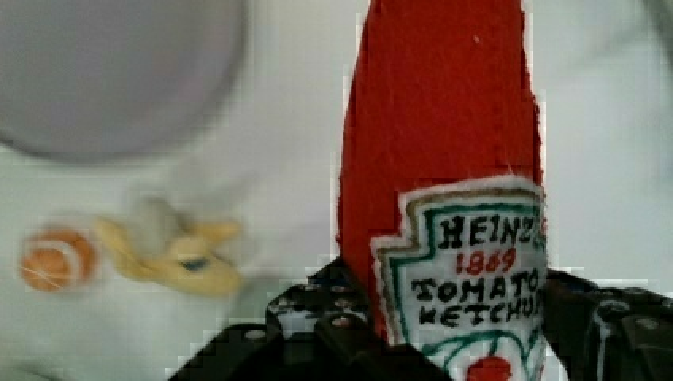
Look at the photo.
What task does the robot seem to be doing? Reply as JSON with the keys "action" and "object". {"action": "picking up or moving", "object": "red felt ketchup bottle"}
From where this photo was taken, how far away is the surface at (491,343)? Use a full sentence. From where the picture was taken, the surface at (491,343) is about 129 millimetres away.
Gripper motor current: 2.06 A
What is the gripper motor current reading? The gripper motor current reads 2.06 A.
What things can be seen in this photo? There is a red felt ketchup bottle between black gripper fingers, a round greyish object, a small orange and white item, and a yellow and grey item, all over a white surface.
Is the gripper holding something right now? Yes, it is.
